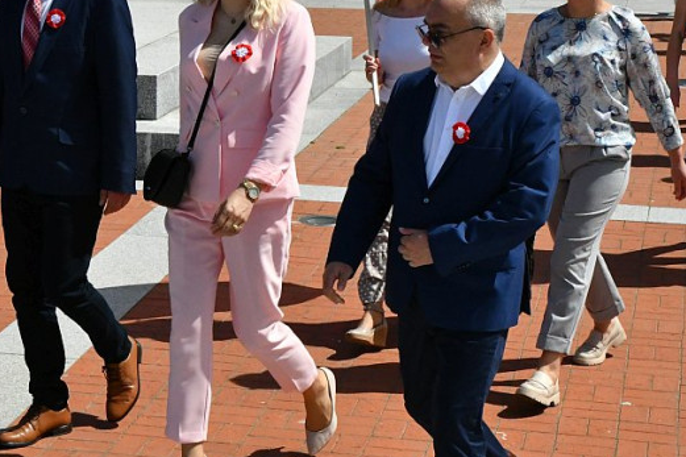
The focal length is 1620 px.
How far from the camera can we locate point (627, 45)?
6.46m

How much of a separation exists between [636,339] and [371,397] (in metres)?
1.43

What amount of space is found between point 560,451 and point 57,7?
7.88 feet

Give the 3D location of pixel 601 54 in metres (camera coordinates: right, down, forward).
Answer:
(1.01, -0.68, 6.41)

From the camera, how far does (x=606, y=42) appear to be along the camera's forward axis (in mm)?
6430

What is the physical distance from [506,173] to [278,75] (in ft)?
3.39

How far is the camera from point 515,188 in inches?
180

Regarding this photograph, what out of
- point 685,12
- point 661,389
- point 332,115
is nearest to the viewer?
point 661,389

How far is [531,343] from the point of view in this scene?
7.24 meters

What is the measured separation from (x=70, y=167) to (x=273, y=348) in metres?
0.96

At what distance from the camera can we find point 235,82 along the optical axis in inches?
208

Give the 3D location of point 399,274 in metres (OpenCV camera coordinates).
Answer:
(0.16, 0.13, 4.68)

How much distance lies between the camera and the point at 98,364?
6.72 metres

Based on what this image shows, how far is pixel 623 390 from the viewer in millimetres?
6587

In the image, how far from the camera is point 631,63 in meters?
6.48

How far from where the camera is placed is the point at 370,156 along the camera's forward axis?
4820mm

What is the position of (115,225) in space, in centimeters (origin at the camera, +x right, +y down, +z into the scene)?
(-125, -1, 886)

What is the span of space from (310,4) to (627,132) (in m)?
11.5

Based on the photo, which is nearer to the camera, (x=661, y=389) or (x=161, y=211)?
(x=661, y=389)

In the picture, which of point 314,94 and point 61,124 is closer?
point 61,124

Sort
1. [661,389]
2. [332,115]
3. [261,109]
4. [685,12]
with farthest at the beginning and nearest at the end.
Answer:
[332,115], [685,12], [661,389], [261,109]

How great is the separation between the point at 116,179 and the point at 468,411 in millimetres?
1676

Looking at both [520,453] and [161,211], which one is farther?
[161,211]
